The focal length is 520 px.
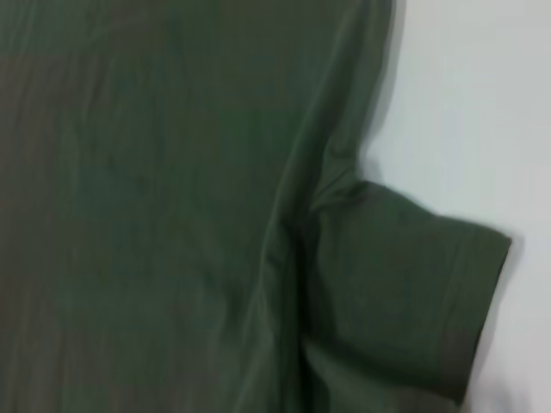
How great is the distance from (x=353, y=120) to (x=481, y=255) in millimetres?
110

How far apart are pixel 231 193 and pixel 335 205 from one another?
7.6cm

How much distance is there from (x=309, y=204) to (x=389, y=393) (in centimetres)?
10.8

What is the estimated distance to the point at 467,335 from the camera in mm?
224

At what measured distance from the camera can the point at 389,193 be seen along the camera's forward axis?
10.61 inches

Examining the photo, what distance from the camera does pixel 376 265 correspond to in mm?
255

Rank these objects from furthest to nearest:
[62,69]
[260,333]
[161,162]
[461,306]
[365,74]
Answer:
[62,69], [161,162], [365,74], [260,333], [461,306]

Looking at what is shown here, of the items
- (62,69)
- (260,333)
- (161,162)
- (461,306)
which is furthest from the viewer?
(62,69)

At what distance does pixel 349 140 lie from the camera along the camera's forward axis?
295 mm

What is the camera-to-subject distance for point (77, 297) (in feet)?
1.18

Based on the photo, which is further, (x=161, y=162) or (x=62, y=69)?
(x=62, y=69)

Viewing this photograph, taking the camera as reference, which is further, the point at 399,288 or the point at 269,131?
the point at 269,131

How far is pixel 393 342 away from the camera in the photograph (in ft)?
0.79

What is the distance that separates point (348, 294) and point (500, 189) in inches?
3.41

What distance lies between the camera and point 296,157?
1.000ft

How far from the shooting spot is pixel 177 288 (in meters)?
0.32

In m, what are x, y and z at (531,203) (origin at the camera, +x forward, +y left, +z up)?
(0.235, -0.112, 0.002)

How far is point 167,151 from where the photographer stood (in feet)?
1.21

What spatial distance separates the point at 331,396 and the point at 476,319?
7.4cm

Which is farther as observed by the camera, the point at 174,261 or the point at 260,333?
the point at 174,261

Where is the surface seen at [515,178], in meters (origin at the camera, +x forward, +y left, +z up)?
(0.243, -0.108, 0.013)

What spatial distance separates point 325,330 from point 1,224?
1.042ft

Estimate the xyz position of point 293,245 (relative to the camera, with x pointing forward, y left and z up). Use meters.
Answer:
(0.281, -0.007, -0.021)
